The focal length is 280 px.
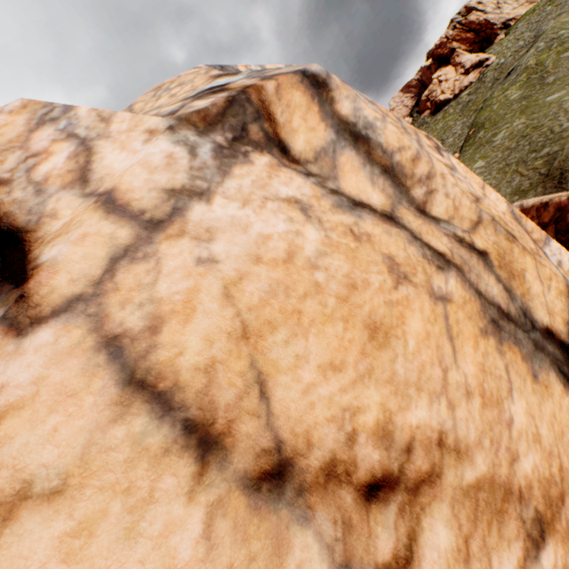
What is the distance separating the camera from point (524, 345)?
4.63m

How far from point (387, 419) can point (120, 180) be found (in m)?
3.80

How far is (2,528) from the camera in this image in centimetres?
158

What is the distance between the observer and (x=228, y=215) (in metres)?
3.22

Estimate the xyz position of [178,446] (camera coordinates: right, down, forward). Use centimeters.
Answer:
(-74, 112, 197)

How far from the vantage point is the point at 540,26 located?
146 feet

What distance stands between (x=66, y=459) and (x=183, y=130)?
3.68 m

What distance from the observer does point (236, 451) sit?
7.02ft

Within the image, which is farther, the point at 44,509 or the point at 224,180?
the point at 224,180

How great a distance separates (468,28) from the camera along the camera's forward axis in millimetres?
57875

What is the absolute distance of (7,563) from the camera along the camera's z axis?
152cm

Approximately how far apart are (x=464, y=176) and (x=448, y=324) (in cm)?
439

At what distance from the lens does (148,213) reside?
2.90 meters

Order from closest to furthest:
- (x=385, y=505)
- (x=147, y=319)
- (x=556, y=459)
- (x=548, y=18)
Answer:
1. (x=147, y=319)
2. (x=385, y=505)
3. (x=556, y=459)
4. (x=548, y=18)

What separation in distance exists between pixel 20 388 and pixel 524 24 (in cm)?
8108

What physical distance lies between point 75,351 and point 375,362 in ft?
9.13

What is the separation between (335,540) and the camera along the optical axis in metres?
2.24

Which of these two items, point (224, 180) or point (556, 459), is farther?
point (556, 459)

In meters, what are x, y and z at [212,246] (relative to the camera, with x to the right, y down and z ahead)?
(-0.73, -0.39, 2.91)

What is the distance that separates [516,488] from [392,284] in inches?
115

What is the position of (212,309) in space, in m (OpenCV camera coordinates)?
(-0.65, 0.23, 2.54)

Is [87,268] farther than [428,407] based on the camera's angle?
No

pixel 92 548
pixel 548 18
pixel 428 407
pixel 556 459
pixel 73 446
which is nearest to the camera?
pixel 92 548
